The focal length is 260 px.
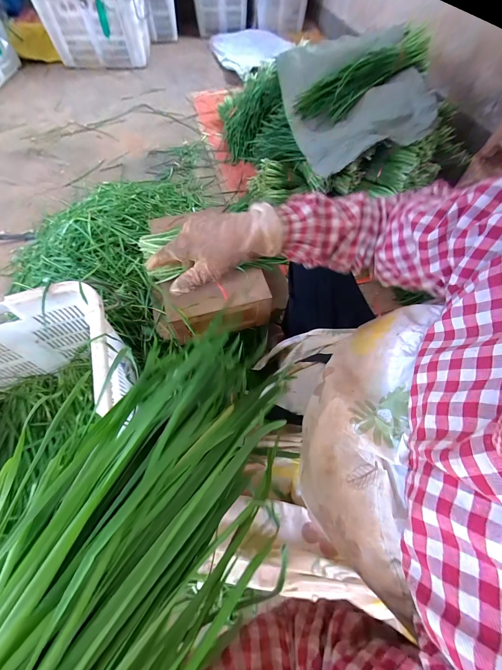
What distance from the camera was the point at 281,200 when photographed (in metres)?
1.084

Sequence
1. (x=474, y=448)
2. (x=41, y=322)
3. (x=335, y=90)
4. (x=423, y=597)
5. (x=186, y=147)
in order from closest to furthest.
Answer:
(x=474, y=448)
(x=423, y=597)
(x=41, y=322)
(x=335, y=90)
(x=186, y=147)

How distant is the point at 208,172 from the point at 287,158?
16.81 inches

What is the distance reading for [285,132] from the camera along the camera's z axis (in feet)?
3.447

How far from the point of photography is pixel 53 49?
168.4 cm

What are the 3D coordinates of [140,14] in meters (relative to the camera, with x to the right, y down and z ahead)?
(-0.669, -1.939, 1.575)

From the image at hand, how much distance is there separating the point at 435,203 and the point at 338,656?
379 millimetres

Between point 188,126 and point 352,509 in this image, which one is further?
point 188,126

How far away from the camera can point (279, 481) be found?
1.173 feet

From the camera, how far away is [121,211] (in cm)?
88.9

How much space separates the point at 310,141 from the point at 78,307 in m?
1.010

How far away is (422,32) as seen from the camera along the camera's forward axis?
93.1cm

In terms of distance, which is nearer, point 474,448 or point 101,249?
point 474,448

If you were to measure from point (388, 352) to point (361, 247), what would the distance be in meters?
0.137

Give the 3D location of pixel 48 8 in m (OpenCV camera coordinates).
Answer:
(-1.164, -1.873, 1.492)

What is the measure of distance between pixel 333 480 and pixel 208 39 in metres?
2.850

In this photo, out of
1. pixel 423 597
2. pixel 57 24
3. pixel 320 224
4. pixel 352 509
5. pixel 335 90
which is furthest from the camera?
pixel 57 24

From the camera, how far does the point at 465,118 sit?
1.171 m

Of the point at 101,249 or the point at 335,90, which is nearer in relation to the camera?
the point at 101,249

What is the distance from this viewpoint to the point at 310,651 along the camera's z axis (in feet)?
0.632

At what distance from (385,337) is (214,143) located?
1.509 metres

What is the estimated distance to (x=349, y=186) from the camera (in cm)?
103.5

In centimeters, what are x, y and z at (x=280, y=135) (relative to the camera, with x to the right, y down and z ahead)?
(12.1, -80.9, 105.3)
